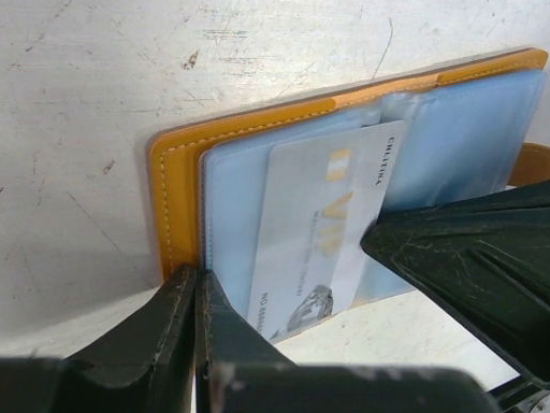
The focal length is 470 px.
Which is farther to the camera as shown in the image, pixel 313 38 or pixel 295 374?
pixel 313 38

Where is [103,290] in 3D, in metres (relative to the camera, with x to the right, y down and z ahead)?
(-0.052, 0.026, 0.136)

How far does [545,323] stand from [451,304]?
0.097ft

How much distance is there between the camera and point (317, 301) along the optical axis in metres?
0.187

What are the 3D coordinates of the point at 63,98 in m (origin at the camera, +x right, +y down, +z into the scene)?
(-0.048, -0.025, 0.101)

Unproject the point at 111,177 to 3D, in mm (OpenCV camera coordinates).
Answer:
(-43, -8, 118)

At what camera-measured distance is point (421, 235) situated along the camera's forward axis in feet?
0.563

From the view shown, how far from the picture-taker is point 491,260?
0.554ft

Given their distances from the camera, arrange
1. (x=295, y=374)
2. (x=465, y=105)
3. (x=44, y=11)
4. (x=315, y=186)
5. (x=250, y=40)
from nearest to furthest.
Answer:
1. (x=295, y=374)
2. (x=44, y=11)
3. (x=250, y=40)
4. (x=315, y=186)
5. (x=465, y=105)

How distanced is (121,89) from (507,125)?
15.1 cm

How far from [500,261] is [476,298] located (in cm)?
1.7

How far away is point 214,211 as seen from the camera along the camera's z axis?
0.441ft

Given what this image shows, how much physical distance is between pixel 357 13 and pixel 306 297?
0.100 meters

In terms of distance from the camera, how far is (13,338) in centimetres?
12.6

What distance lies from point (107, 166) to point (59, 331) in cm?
5.7

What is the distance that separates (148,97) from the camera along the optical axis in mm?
113

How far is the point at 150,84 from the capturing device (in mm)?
112

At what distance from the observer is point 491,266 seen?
0.555 feet

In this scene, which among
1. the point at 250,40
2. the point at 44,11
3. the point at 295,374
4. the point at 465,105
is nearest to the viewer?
the point at 295,374

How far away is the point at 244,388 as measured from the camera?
0.102 feet

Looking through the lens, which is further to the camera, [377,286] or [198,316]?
[377,286]

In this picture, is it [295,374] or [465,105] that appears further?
[465,105]

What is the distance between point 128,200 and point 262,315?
0.238 ft
